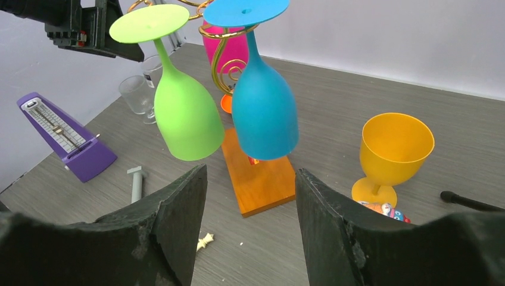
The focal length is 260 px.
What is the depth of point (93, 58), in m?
0.764
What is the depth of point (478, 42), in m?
0.513
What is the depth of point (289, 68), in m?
0.736
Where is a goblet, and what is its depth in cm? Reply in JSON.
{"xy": [396, 138], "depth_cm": 37.1}
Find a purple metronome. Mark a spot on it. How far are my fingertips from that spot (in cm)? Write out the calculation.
Where the fingertips would meet: at (248, 173), depth ≈ 14.9 cm
Purple metronome: at (86, 156), depth ≈ 56.8 cm
Forward = object depth − fingertip depth = 56.8 − 14.9 = 41.9 cm
Right of the fingertips ≈ -36.9 cm
Down from the fingertips ≈ 1.1 cm
Distance = √(forward² + right² + down²) = √(41.9² + (-36.9)² + 1.1²) = 55.8 cm
